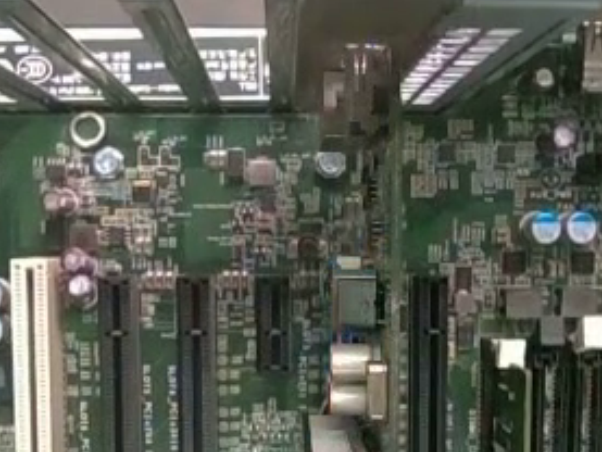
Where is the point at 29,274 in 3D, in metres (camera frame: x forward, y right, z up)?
(0.215, -0.068, -0.012)

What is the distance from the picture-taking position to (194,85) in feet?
0.645

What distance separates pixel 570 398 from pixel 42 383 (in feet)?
0.453

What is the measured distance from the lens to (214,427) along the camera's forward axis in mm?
226

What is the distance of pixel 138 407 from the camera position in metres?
0.225

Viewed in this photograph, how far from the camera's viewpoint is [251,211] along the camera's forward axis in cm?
22.8

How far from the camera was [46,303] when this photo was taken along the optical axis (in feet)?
0.704

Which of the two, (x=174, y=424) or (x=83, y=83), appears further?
(x=174, y=424)

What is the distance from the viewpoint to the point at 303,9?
132mm

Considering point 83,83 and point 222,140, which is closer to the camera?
point 83,83

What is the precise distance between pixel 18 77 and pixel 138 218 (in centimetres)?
5.5

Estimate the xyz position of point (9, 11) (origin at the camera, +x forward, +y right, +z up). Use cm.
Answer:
(13.0, -4.3, 3.2)

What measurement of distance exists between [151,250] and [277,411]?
5.5 cm

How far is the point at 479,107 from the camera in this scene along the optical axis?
230 millimetres

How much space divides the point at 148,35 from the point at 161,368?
106 millimetres

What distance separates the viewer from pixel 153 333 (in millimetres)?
227

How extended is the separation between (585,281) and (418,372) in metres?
0.052

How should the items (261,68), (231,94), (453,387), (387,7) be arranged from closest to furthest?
1. (387,7)
2. (261,68)
3. (231,94)
4. (453,387)

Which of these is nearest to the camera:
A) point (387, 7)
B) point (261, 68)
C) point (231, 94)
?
point (387, 7)

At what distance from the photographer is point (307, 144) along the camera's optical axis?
22.9 cm

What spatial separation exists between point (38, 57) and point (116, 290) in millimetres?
76

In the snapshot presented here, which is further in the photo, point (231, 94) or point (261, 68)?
point (231, 94)

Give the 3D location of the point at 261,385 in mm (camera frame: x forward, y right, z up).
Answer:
(228, -11, -43)
